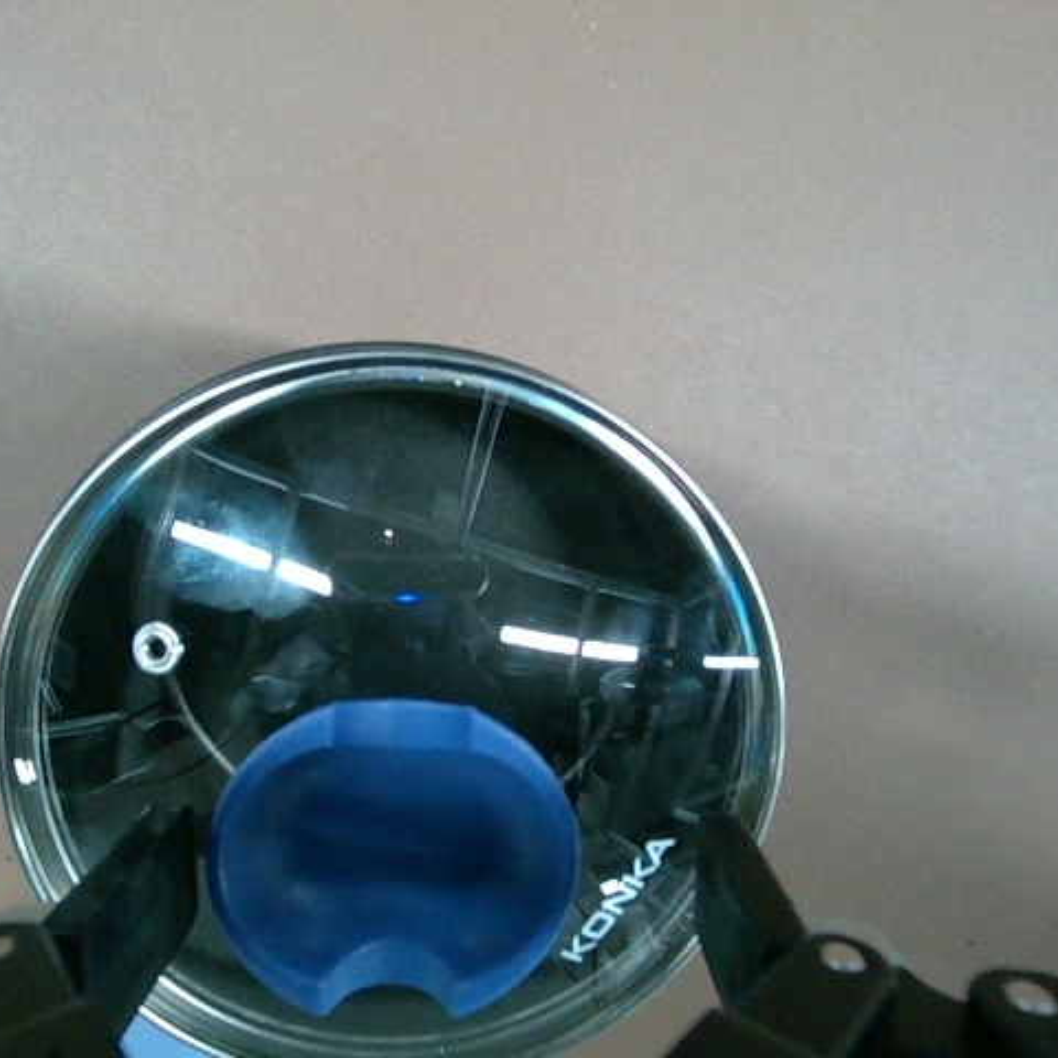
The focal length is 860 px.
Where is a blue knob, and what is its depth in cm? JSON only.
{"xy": [393, 851], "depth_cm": 14.5}
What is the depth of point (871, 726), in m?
0.29
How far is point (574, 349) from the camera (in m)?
0.26
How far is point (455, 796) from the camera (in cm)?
14.3
